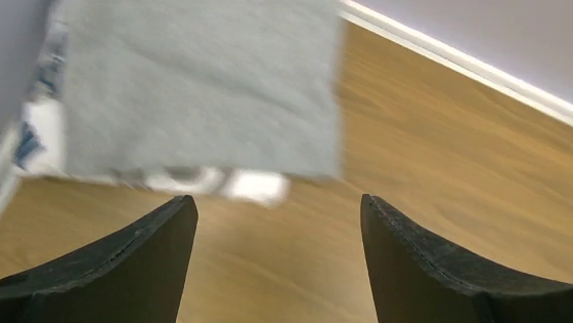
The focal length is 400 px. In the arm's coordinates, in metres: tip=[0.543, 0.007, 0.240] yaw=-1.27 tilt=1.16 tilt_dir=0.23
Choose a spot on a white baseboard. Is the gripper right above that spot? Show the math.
White baseboard: pixel (475, 68)
Spot straight below the gripper: (249, 241)
Offset right in the image ≈ 0.231 m
Offset up in the image ≈ 0.175 m
Image right, in the arm's axes = (cos(yaw), sin(yaw)) = (cos(-1.27), sin(-1.27)) = (0.296, -0.955)
Image up, in the arm's axes = (-sin(yaw), cos(yaw)) = (0.955, 0.296)
Move = offset right × image right + offset up × image up = 0.231 × (0.296, -0.955) + 0.175 × (0.955, 0.296) = (0.236, -0.169) m
Target = tip + move = (0.543, 0.007) + (0.236, -0.169) = (0.779, -0.162) m
Distance to move = √(0.236² + (-0.169)²) = 0.290 m
Lined up (within 0.02 m)? 0.290 ≥ 0.02, so no
